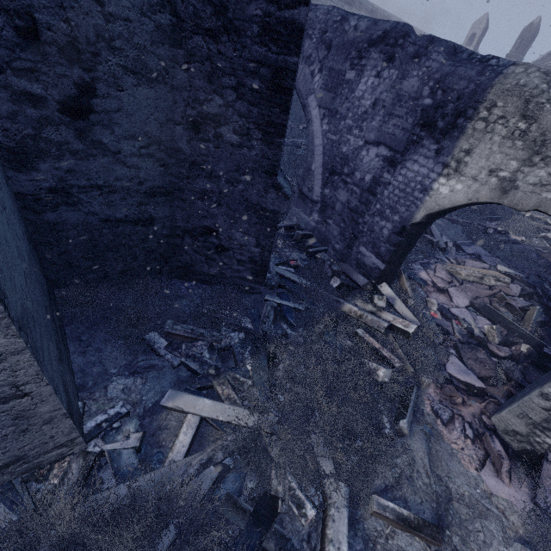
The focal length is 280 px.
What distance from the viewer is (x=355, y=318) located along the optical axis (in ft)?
17.2

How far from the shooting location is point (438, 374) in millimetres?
4719

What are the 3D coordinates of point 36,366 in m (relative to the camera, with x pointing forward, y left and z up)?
(1.98, 1.71, -0.65)

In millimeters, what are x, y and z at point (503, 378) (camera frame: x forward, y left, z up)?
(5133, -4243, -1917)

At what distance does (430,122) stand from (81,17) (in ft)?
15.4

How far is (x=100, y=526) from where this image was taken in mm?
2461

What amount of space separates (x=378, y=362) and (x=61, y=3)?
567 cm

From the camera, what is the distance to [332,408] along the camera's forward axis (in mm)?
3562

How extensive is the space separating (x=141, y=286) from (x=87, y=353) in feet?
4.12

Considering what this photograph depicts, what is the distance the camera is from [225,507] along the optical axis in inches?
110

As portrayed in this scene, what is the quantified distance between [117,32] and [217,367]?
4.12 metres

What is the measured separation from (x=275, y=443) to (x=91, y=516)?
6.09ft

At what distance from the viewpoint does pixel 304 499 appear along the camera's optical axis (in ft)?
9.91

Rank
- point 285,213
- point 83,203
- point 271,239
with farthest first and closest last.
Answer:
point 285,213 > point 271,239 > point 83,203

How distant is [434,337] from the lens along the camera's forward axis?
5520 millimetres

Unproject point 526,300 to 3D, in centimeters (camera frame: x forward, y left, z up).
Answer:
(699, -637, -62)

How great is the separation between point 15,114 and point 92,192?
1038mm

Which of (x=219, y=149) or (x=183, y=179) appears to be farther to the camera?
(x=183, y=179)

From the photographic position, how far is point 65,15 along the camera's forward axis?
263cm

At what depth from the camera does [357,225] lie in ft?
19.6

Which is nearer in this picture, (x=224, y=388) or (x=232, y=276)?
(x=224, y=388)

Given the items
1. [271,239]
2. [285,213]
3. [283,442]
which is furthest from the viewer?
[285,213]

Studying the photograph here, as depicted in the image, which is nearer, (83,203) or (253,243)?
(83,203)
